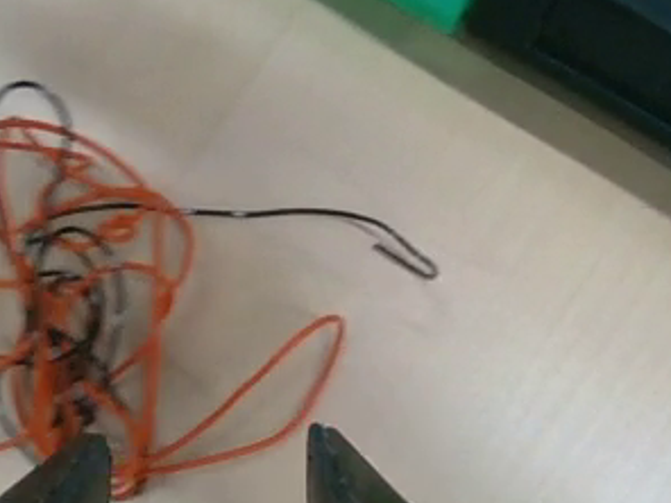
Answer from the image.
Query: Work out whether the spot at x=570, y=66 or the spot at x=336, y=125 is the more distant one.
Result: the spot at x=336, y=125
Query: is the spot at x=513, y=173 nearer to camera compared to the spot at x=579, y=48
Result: nope
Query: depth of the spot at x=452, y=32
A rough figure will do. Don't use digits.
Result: twenty-two centimetres
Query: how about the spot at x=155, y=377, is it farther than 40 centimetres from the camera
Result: nope
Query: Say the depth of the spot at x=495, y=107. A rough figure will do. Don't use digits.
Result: twenty-four centimetres
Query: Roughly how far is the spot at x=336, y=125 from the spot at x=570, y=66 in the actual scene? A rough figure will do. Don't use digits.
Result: six centimetres
